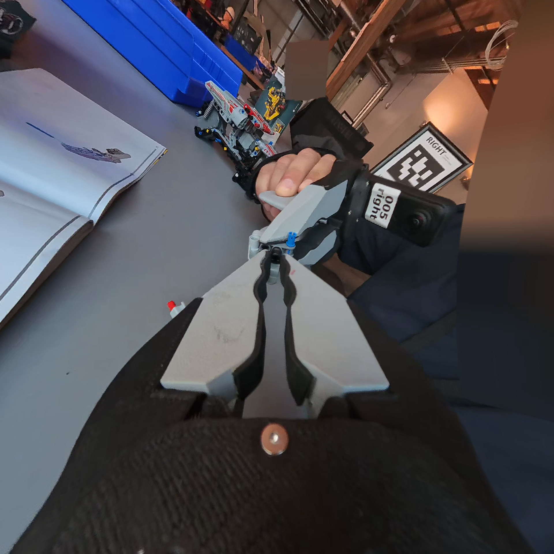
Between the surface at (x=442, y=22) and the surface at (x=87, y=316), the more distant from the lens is the surface at (x=442, y=22).
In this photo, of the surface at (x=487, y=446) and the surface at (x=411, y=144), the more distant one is the surface at (x=411, y=144).
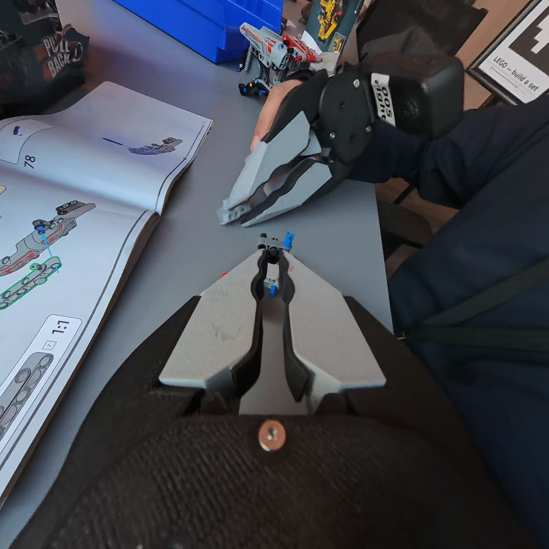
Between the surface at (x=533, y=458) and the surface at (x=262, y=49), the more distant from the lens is the surface at (x=262, y=49).
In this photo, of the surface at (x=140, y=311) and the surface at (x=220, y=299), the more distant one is the surface at (x=140, y=311).
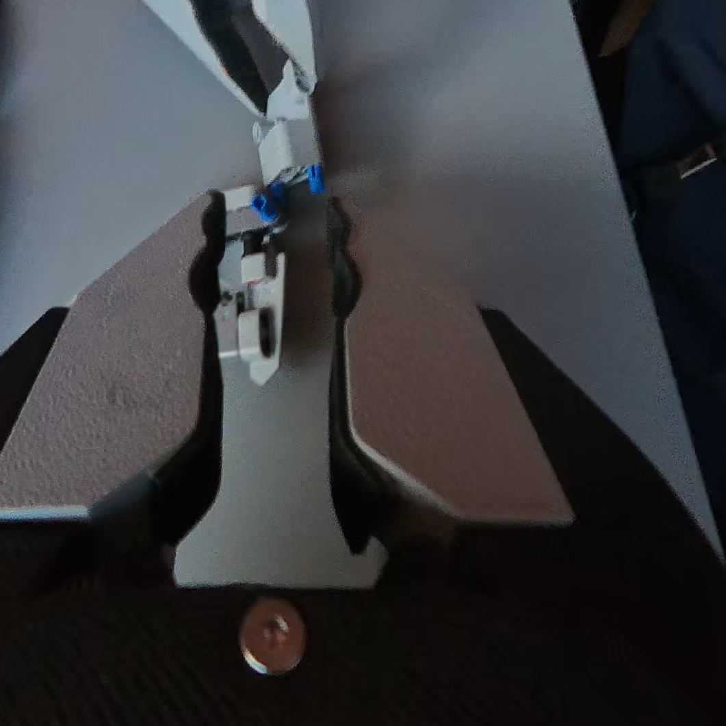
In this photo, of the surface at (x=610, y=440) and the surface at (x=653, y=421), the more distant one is the surface at (x=653, y=421).
